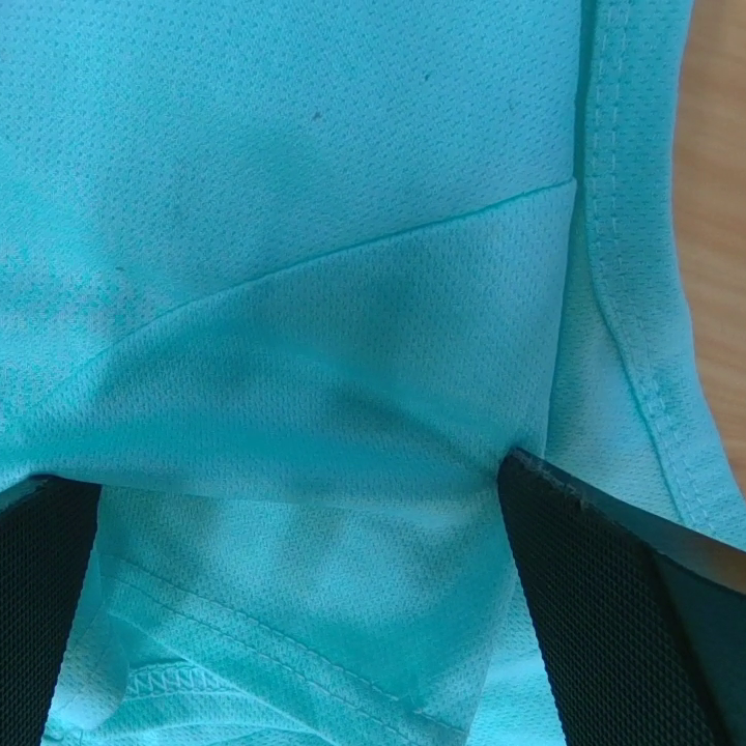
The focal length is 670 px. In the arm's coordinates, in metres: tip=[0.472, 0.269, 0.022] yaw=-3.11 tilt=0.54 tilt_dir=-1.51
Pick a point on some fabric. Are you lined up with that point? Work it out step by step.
Fabric: at (219, 257)
Going straight down, the gripper lands at: (303, 447)
Gap right in the picture ~ -0.016 m
Gap up in the picture ~ 0.044 m
Picture right, in the arm's axes = (cos(yaw), sin(yaw)) = (cos(-3.11), sin(-3.11)) = (-1.000, -0.032)
Picture up, in the arm's axes = (-sin(yaw), cos(yaw)) = (0.032, -1.000)
Move = gap right * picture right + gap up * picture up = -0.016 * (-1.000, -0.032) + 0.044 * (0.032, -1.000) = (0.017, -0.043) m
Target = tip + move = (0.472, 0.269) + (0.017, -0.043) = (0.489, 0.226) m
Length of the move = sqrt(0.017**2 + (-0.043)**2) = 0.046 m
Lined up (within 0.02 m)? 0.046 >= 0.02, so no
